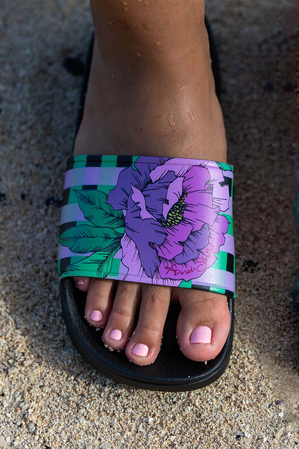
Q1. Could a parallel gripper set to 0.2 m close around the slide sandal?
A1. Yes.

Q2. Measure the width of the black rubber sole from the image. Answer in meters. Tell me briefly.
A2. Around 0.091 m across.

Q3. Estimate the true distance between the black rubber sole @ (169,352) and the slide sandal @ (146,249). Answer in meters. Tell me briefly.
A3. Around 0.059 m, point to point.

